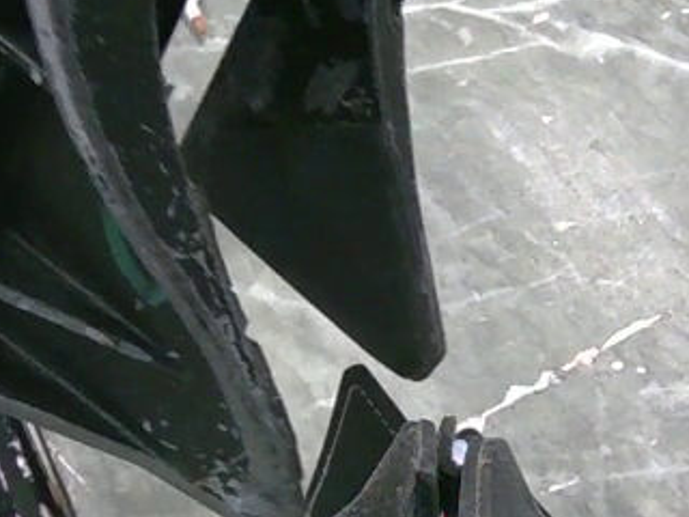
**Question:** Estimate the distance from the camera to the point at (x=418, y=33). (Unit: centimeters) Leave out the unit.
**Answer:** 40.0

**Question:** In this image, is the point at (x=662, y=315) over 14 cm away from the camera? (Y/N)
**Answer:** Y

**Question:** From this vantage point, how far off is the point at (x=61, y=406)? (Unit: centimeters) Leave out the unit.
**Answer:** 16.6

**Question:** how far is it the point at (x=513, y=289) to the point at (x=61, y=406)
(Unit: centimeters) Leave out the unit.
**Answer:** 21.3

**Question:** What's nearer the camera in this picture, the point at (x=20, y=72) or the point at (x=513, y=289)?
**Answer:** point at (x=20, y=72)

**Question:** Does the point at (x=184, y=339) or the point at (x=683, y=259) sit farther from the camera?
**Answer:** point at (x=683, y=259)

